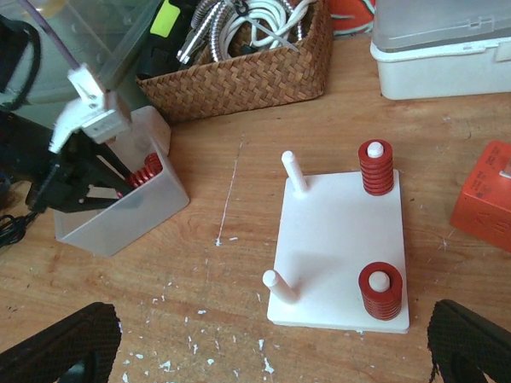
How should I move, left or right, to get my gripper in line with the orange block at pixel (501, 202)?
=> Right
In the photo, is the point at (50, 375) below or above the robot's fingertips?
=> Below
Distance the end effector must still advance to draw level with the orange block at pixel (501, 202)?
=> 151 millimeters
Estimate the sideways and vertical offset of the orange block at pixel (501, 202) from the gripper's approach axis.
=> Right: 168 millimeters and down: 37 millimeters
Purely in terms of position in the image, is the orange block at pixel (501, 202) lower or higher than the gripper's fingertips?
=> Higher
